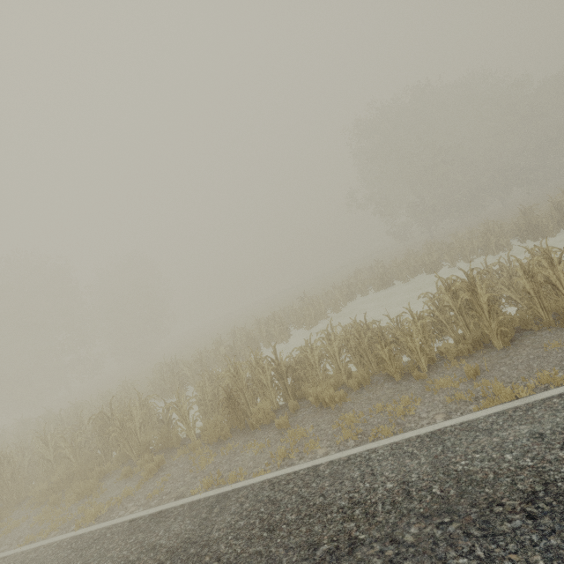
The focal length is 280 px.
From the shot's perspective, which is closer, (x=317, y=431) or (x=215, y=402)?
(x=317, y=431)

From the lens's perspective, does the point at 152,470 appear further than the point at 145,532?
Yes

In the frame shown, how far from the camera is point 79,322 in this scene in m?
33.9

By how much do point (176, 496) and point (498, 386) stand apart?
6.94 metres

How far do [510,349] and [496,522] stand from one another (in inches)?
179

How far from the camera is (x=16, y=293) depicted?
31.0 m

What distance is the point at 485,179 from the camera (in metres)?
32.2

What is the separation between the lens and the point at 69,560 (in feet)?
17.7

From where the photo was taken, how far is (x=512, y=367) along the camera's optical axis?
5734 millimetres

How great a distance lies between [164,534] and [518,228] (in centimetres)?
2075

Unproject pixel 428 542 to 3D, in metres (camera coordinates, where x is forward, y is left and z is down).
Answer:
(3.09, -1.61, 2.85)

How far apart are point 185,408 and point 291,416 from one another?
3.48 metres

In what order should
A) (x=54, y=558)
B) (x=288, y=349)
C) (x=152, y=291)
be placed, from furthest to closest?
(x=152, y=291) → (x=288, y=349) → (x=54, y=558)

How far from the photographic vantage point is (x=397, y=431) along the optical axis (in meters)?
5.29

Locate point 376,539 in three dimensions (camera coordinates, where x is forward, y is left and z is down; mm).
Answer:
(3352, -1126, 3064)

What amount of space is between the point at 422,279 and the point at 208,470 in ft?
59.6

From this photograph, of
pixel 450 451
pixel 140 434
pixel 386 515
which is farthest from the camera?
pixel 140 434

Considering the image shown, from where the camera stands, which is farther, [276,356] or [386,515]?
[276,356]

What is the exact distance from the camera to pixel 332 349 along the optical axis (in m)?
9.06

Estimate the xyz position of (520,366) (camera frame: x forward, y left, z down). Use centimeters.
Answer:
(568, -480, 170)

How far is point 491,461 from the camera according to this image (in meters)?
3.73

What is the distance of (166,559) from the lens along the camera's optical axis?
4.41 metres
